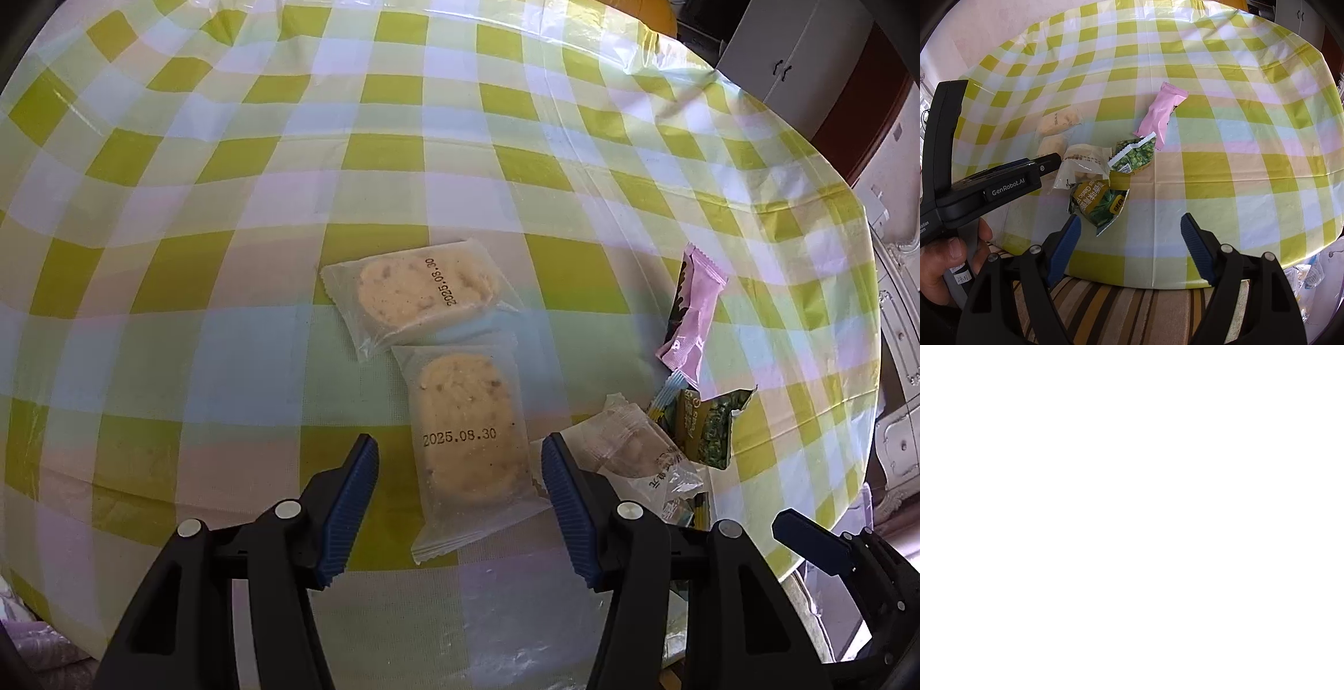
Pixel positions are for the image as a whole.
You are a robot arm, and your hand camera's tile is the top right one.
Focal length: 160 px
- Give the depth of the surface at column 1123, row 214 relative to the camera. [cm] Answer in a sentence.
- From the viewpoint of this photo, the surface at column 1123, row 214 is 15.7 centimeters away.
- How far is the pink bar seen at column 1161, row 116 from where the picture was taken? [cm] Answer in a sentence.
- The pink bar seen at column 1161, row 116 appears at a camera distance of 17.9 centimeters.
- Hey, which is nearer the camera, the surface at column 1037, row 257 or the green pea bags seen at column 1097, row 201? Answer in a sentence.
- Of the green pea bags seen at column 1097, row 201 and the surface at column 1037, row 257, the one nearer the lens is the surface at column 1037, row 257.
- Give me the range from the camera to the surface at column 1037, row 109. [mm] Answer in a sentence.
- The z-distance from the camera to the surface at column 1037, row 109 is 274 millimeters.
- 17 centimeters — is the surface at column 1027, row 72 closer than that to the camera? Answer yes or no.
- No
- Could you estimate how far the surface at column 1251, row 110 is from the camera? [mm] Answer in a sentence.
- The surface at column 1251, row 110 appears at a camera distance of 196 millimeters.
